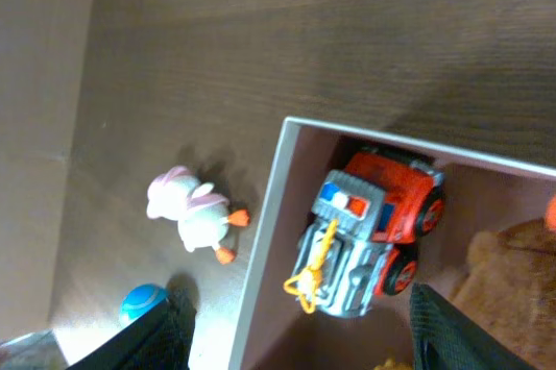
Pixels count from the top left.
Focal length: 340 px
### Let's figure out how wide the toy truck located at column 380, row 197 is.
7.5 centimeters or so.

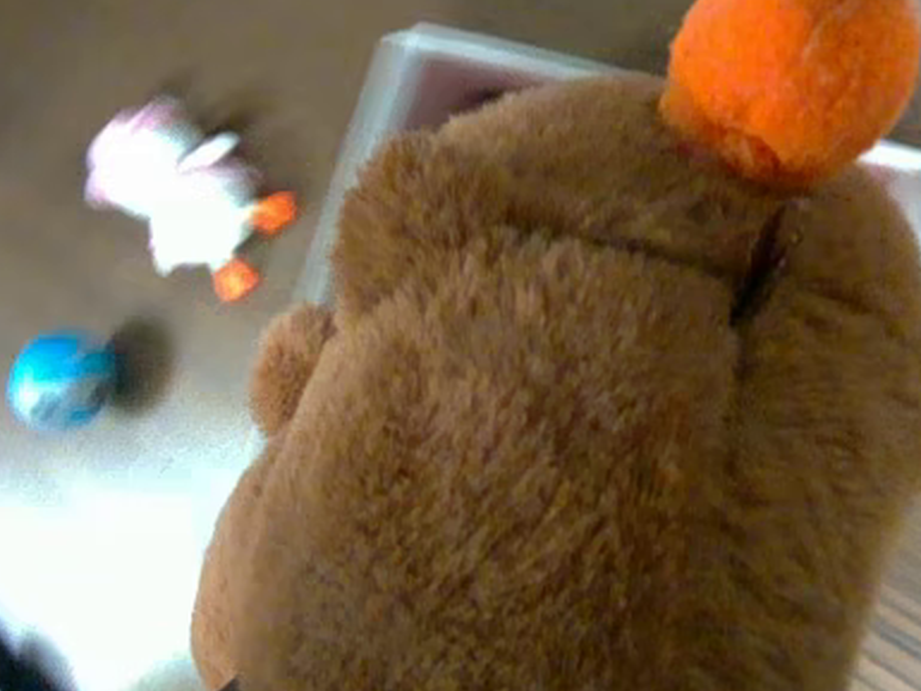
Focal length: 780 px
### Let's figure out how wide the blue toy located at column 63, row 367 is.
5.7 centimeters or so.

